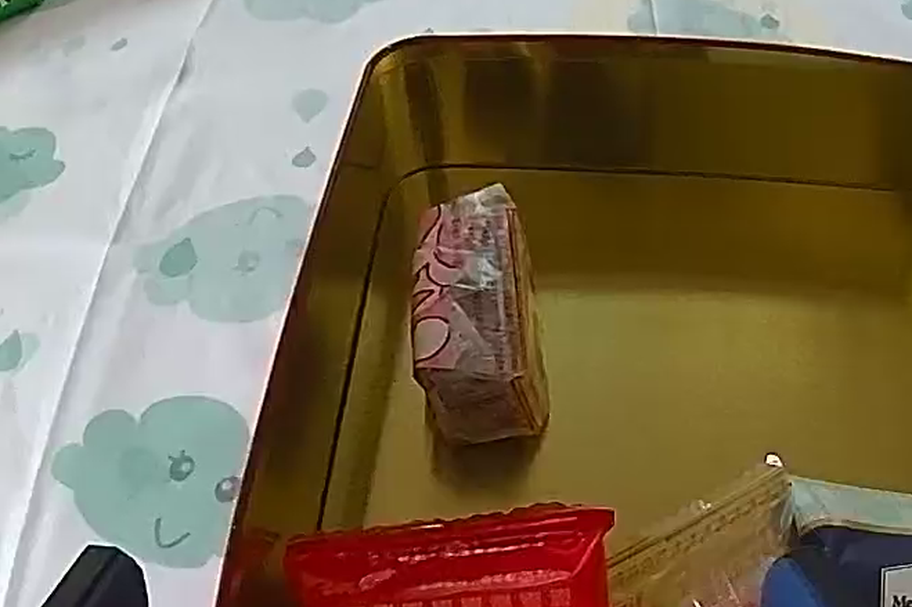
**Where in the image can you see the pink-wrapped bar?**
(478,315)

